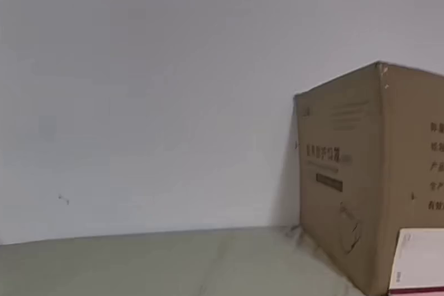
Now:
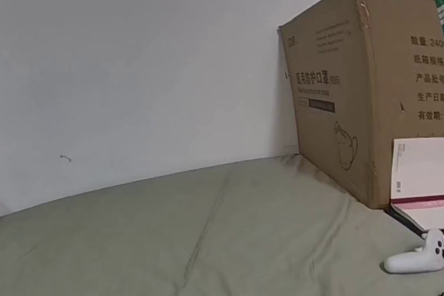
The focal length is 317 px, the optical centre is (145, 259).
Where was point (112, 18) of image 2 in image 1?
[131, 64]
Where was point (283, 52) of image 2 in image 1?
[297, 121]
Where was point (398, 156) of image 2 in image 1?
[402, 246]
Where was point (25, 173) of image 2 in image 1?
[21, 208]
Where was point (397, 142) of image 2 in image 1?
[403, 232]
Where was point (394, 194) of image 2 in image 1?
[393, 284]
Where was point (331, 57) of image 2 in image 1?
[346, 134]
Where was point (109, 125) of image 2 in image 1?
[112, 173]
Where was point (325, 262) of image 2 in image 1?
out of view
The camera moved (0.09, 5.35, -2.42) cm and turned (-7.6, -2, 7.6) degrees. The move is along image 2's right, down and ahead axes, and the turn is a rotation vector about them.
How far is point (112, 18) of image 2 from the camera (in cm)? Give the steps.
Match in image 1: (131, 64)
Lens distortion: too large to triangulate
Estimated depth ≈ 94.8 cm
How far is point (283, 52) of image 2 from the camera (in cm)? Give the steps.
Match in image 1: (297, 121)
Lens distortion: too large to triangulate
Estimated depth ≈ 93.6 cm
